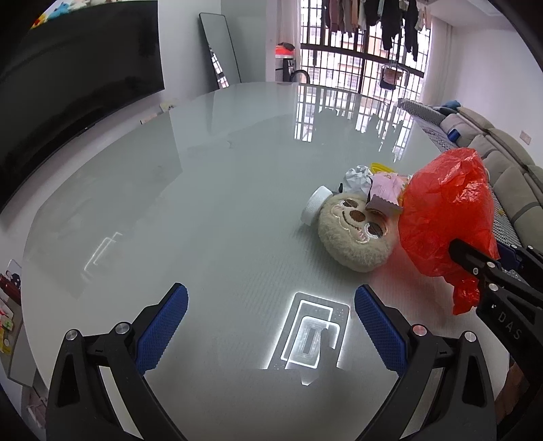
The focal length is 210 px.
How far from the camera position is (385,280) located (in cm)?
16.5

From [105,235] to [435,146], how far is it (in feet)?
2.437

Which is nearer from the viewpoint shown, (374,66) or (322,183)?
(322,183)

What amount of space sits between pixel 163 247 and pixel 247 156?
7.48 inches

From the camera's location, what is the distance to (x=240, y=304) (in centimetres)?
15.3

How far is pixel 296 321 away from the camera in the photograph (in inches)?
5.67

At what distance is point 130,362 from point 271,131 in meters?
0.410

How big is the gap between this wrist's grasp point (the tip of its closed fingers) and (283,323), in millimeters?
40

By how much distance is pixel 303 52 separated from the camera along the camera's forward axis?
260.6cm

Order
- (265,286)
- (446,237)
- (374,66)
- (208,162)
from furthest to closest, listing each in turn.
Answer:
1. (374,66)
2. (208,162)
3. (265,286)
4. (446,237)

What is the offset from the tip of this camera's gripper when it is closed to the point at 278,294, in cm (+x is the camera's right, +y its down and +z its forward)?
(0.6, 1.9, 2.9)

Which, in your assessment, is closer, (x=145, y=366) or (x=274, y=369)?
(x=145, y=366)

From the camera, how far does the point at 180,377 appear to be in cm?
10.9

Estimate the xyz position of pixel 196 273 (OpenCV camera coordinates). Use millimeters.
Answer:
(-66, 41, 171)

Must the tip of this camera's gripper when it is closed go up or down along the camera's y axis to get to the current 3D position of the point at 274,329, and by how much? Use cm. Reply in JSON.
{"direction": "down", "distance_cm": 4.0}

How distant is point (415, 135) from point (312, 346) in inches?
23.91

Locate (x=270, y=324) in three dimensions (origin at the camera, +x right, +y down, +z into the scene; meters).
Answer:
(-0.001, 0.072, 0.143)

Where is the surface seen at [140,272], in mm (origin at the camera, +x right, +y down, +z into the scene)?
(-126, 44, 167)

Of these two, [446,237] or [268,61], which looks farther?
[268,61]

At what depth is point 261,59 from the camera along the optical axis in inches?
65.19

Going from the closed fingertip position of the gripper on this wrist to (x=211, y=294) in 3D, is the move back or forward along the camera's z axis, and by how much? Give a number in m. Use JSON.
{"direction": "forward", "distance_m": 0.027}

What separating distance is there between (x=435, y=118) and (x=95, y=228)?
9.909ft

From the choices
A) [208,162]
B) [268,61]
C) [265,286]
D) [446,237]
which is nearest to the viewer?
[446,237]

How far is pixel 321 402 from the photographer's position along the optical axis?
10.0cm

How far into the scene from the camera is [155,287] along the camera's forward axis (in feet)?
0.521

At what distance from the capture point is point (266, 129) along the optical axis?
1.275 ft

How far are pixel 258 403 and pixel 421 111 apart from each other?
290.6cm
